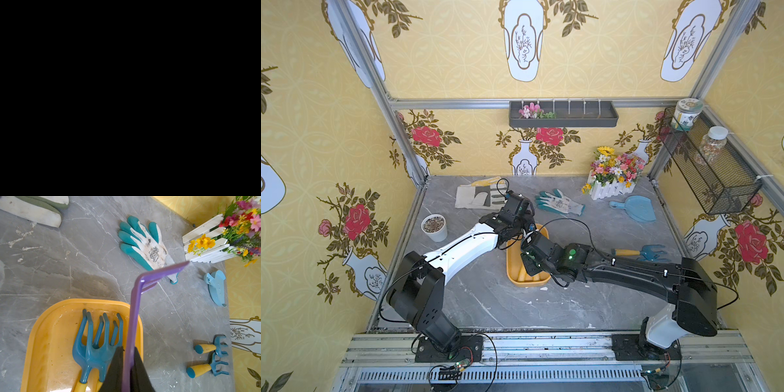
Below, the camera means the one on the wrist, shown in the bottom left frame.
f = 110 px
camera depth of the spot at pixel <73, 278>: 214 millimeters
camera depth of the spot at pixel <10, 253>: 168 millimeters
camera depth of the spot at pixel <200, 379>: 377 millimeters
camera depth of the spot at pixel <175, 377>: 324 millimeters
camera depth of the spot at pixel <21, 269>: 174 millimeters
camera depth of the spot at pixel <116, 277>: 262 millimeters
